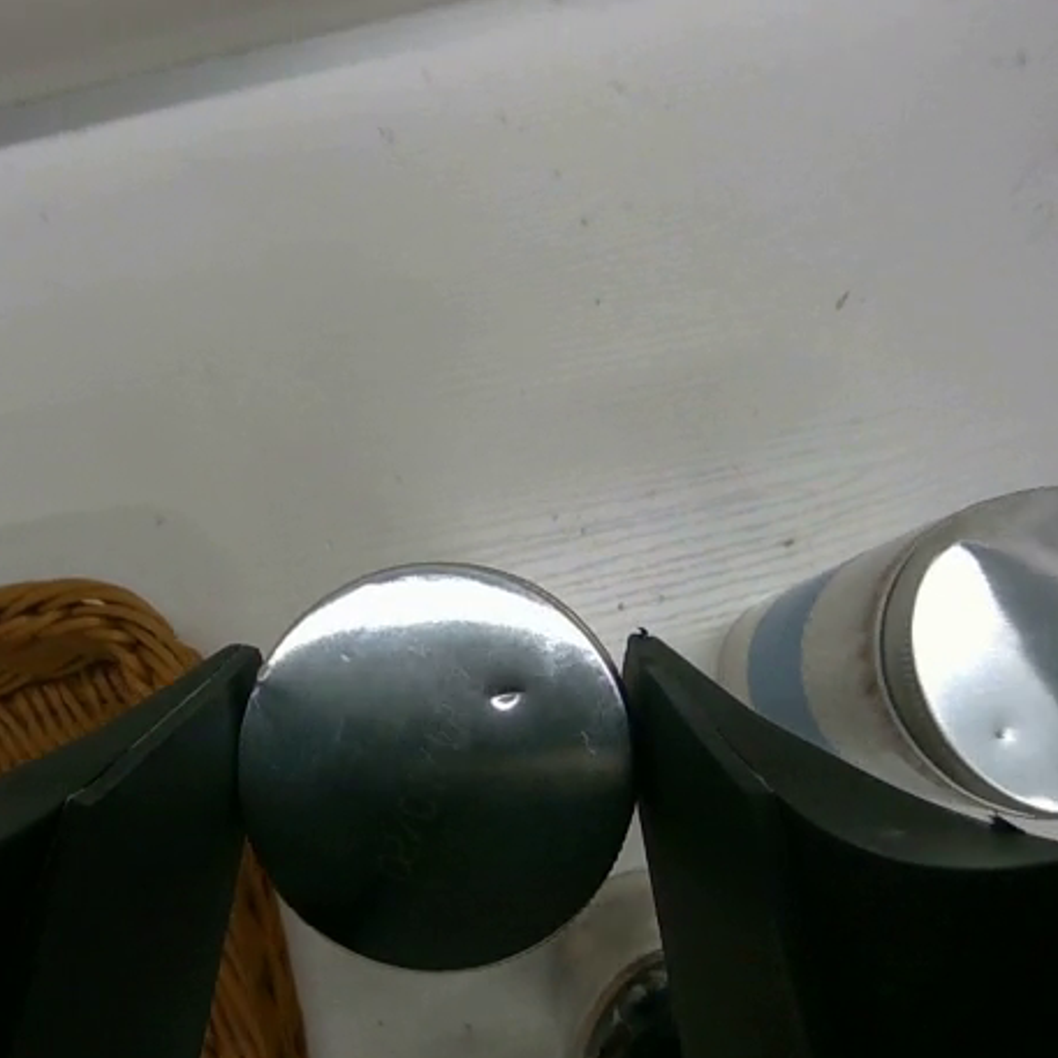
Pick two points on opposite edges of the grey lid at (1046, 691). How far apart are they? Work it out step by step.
Real size ≈ 5.6 cm
Edges: (1046, 489), (1046, 813)
Apparent size = 813 - 489 = 324 px
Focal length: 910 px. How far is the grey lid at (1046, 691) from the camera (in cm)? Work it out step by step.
Depth = focal length × real size / apparent size = 910 × 5.6 / 324 = 15.7 cm
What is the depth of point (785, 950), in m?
0.073
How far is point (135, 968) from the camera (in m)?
0.092
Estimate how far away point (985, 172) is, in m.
0.332
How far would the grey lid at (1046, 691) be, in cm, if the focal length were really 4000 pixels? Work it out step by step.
Depth = focal length × real size / apparent size = 4000 × 5.6 / 324 = 69.1 cm
